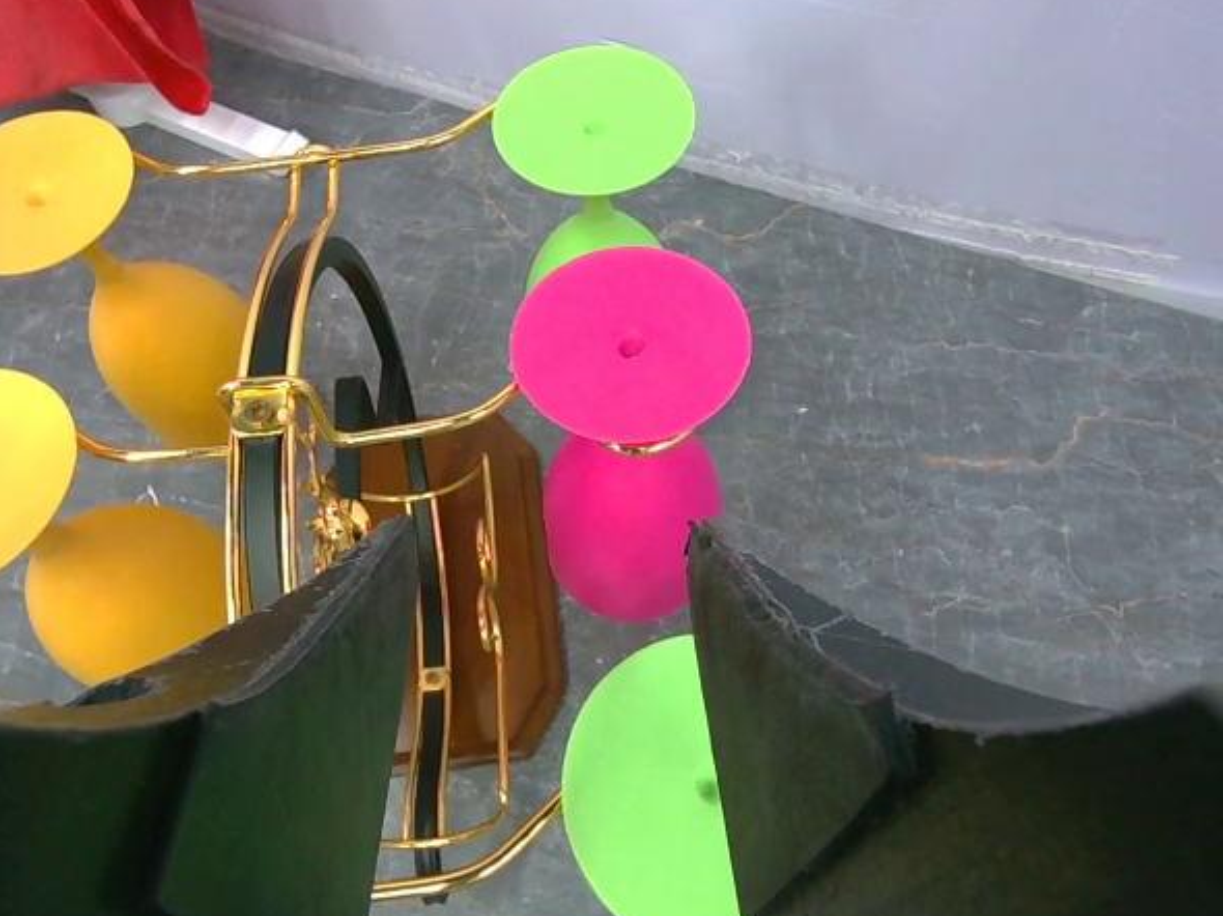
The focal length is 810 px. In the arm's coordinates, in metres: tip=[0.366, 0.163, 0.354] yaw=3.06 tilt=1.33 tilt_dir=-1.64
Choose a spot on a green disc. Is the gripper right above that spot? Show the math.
Green disc: pixel (593, 119)
Spot straight below the gripper: (591, 735)
Error right in the picture ≈ 0.011 m
Error up in the picture ≈ 0.192 m
Picture right, in the arm's axes = (cos(yaw), sin(yaw)) = (cos(3.06), sin(3.06)) = (-0.997, 0.082)
Picture up, in the arm's axes = (-sin(yaw), cos(yaw)) = (-0.082, -0.997)
Move = error right × picture right + error up × picture up = 0.011 × (-0.997, 0.082) + 0.192 × (-0.082, -0.997) = (-0.027, -0.191) m
New position = tip + move = (0.366, 0.163) + (-0.027, -0.191) = (0.339, -0.028) m
Distance to move = √((-0.027)² + (-0.191)²) = 0.193 m
Lined up (within 0.02 m)? 0.193 ≥ 0.02, so no
